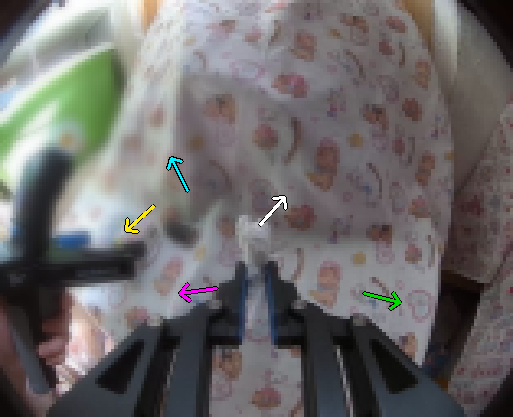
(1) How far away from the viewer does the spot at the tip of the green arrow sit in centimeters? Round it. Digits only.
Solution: 15
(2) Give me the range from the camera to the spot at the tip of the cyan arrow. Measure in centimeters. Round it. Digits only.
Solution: 20
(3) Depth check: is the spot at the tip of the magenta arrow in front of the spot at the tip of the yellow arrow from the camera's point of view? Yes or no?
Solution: yes
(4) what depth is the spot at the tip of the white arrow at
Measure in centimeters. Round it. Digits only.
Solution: 19
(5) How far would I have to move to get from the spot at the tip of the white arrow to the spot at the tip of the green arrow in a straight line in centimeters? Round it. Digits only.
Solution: 17
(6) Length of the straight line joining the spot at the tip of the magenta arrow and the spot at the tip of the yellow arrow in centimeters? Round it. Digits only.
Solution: 11
